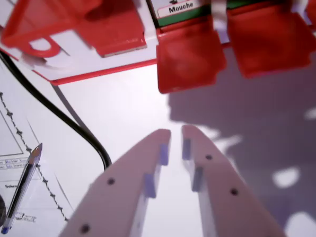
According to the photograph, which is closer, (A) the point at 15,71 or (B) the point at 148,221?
(A) the point at 15,71

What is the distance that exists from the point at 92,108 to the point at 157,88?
0.158 feet

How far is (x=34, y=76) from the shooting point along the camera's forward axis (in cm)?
12.3

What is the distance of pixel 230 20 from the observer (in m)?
0.08

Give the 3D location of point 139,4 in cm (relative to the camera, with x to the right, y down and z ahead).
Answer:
(-0.7, -4.5, 7.1)

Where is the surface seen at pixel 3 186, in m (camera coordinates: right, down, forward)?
(-0.148, 0.065, 0.179)

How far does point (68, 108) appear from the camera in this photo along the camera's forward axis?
0.428 feet

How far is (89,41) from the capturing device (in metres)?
0.08

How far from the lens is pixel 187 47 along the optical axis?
0.255ft

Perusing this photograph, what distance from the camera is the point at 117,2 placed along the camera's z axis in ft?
0.22

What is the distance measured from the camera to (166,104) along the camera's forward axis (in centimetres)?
11.7

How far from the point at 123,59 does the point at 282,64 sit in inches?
2.81

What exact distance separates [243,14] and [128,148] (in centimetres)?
10.7

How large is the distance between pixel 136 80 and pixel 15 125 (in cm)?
10.7

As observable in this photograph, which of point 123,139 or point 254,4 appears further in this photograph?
point 123,139

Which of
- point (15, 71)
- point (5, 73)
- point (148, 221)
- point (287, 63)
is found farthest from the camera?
point (148, 221)

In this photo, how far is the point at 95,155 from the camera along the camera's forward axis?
0.14 meters

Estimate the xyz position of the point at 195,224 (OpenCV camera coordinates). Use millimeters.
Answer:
(31, 89, 158)

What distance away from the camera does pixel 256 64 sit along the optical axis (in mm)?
65

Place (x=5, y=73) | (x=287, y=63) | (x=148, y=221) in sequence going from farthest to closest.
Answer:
(x=148, y=221), (x=5, y=73), (x=287, y=63)

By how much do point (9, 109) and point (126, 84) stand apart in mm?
96

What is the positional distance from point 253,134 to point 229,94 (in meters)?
0.03

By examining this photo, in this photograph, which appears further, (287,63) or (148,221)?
(148,221)
